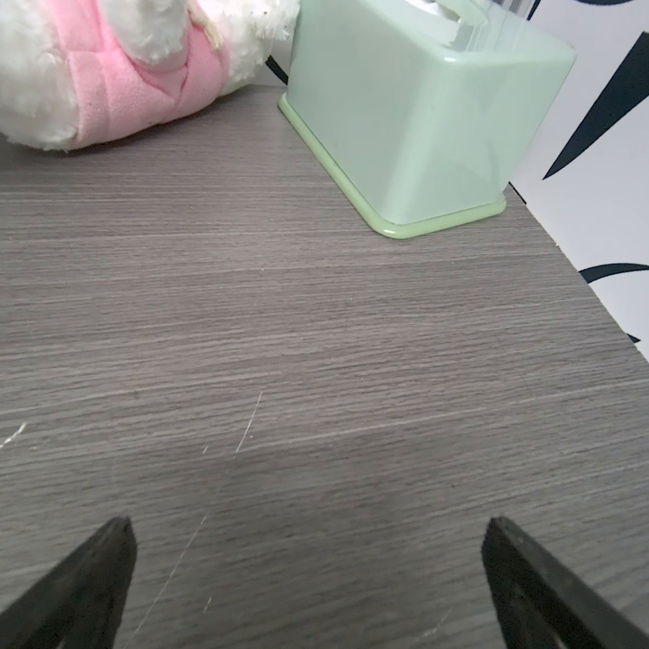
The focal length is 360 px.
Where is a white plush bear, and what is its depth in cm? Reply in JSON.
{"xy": [66, 73], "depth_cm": 18.9}
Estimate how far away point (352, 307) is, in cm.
20.6
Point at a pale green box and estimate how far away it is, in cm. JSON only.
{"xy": [423, 84], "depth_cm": 20.2}
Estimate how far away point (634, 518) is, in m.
0.164
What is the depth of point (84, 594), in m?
0.078
